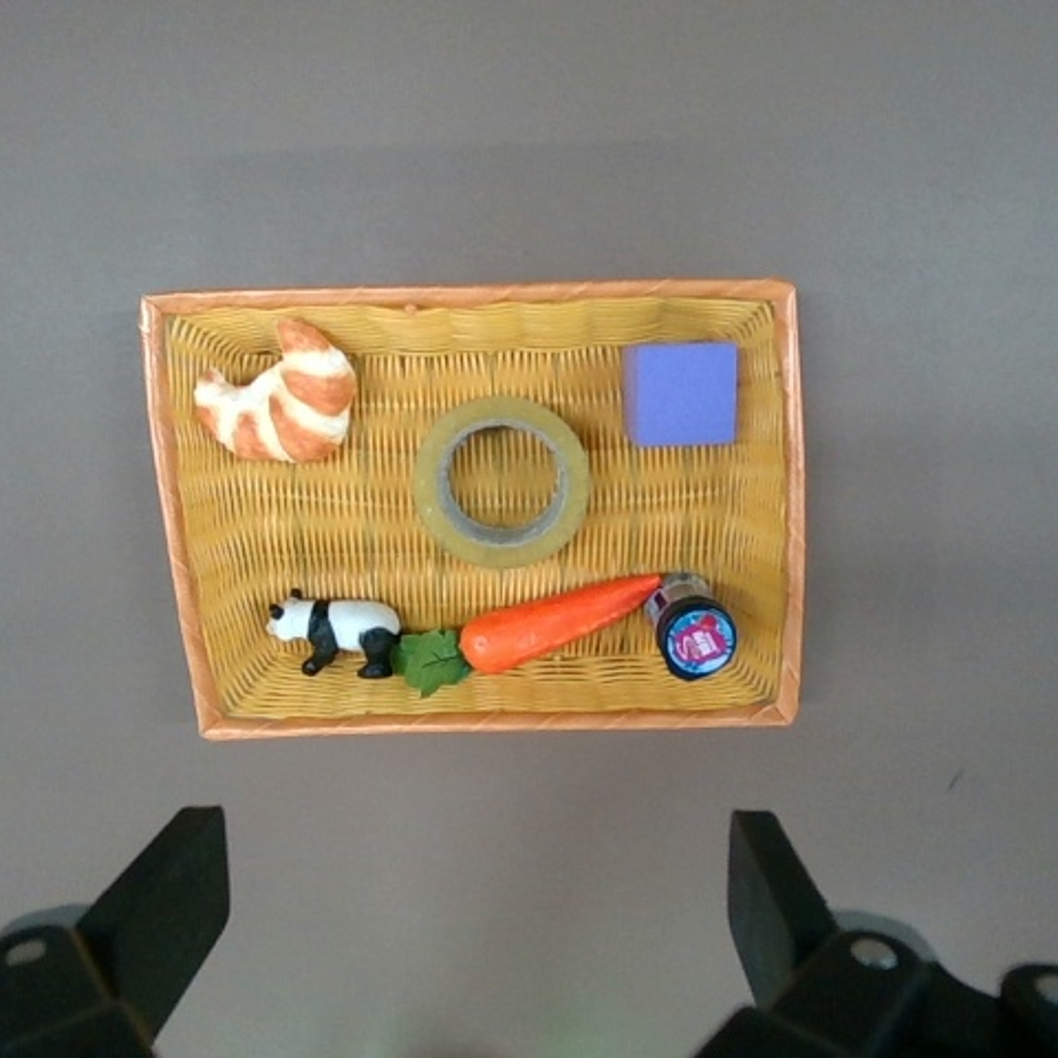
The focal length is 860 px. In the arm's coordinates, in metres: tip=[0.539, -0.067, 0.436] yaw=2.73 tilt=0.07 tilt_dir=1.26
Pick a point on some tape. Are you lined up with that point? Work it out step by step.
Tape: pixel (488, 545)
Spot straight below the gripper: (511, 535)
Offset right in the image ≈ -0.015 m
Offset up in the image ≈ -0.005 m
Image right, in the arm's axes = (cos(yaw), sin(yaw)) = (cos(2.73), sin(2.73)) = (-0.916, 0.400)
Image up, in the arm's axes = (-sin(yaw), cos(yaw)) = (-0.400, -0.916)
Move = offset right × image right + offset up × image up = -0.015 × (-0.916, 0.400) + (-0.005) × (-0.400, -0.916) = (0.016, -0.001) m
Goal = tip + move = (0.539, -0.067) + (0.016, -0.001) = (0.555, -0.068) m
Distance to move = √(0.016² + (-0.001)²) = 0.016 m
Lined up (within 0.02 m)? 0.016 < 0.02, so yes
